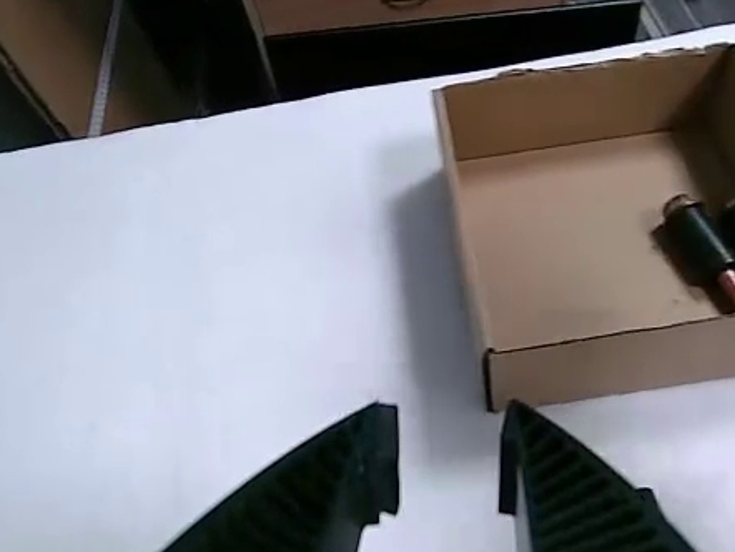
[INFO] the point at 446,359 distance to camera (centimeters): 33.7
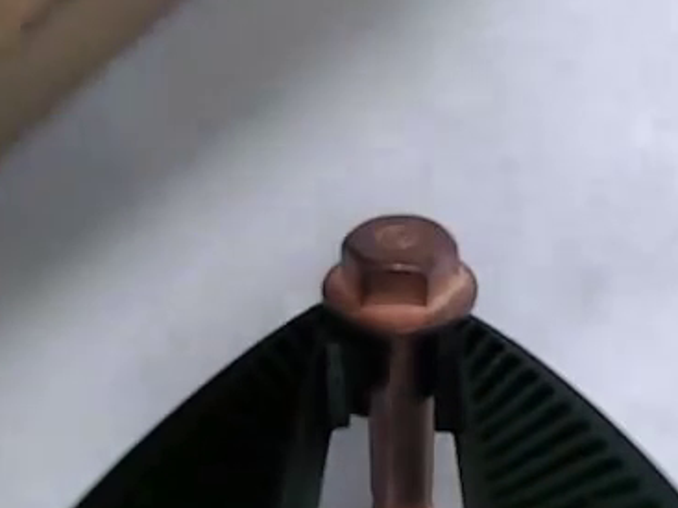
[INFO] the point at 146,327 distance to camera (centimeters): 14.6
